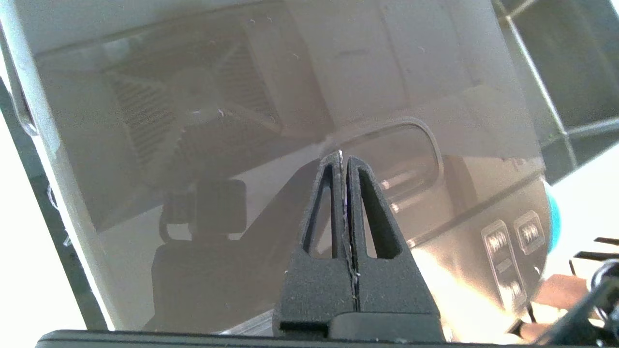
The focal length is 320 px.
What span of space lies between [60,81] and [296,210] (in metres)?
0.12

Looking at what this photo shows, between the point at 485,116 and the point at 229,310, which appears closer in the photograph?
the point at 229,310

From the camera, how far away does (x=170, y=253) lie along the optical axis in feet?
0.43

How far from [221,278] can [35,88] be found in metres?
0.11

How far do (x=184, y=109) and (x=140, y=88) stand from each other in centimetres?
2.1

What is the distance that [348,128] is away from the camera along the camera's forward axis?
160mm

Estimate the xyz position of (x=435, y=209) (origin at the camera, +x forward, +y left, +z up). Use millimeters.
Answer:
(169, -68, -17)

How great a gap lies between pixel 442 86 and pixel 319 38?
3.01 inches

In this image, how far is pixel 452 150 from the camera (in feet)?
0.58

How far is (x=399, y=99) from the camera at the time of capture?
171 mm

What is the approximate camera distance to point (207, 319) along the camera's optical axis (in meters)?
0.13

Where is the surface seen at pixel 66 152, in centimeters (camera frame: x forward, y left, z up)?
(12.8, 10.1, 1.1)

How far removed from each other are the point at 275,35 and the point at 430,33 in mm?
93

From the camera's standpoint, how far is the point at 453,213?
6.79 inches

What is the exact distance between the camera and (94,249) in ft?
0.41

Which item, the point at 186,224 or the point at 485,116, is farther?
the point at 485,116

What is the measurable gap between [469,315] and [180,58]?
0.20m

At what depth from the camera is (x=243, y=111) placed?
14.8cm

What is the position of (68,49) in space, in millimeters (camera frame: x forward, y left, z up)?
(133, 103, 55)

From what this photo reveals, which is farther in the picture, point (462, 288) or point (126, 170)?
point (462, 288)

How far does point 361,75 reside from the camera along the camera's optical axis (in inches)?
6.56
